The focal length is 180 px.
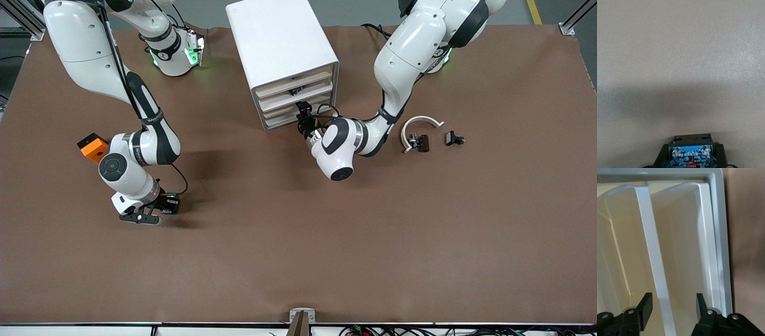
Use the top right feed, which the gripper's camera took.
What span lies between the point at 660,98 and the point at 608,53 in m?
0.059

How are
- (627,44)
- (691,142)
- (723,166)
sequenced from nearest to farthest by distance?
(723,166), (691,142), (627,44)

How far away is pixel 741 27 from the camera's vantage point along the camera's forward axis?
0.150 m

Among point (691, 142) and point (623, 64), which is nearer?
point (691, 142)

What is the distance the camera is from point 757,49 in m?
0.149

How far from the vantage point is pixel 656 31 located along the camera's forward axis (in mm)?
159

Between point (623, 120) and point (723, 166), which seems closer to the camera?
point (723, 166)

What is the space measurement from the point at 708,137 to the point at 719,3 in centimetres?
11.3

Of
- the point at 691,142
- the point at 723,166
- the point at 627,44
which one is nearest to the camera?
the point at 723,166

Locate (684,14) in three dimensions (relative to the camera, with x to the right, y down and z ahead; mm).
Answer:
(3, -59, 156)

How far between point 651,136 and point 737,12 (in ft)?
0.425

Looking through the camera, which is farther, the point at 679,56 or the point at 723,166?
the point at 679,56

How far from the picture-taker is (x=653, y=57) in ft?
0.525

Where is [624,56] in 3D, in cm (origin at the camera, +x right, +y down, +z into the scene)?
(-4.8, -2.3, 16.3)

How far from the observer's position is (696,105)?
15.6 centimetres

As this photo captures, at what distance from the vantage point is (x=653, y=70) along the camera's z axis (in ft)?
0.525

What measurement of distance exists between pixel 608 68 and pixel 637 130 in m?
0.059

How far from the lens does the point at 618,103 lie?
0.164m

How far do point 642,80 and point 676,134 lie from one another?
0.177 ft

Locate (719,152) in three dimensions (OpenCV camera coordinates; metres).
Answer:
(0.030, 0.054, 0.139)

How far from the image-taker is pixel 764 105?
0.149 m

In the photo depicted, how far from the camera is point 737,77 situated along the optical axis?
151 millimetres

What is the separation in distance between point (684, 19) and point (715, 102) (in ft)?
0.248
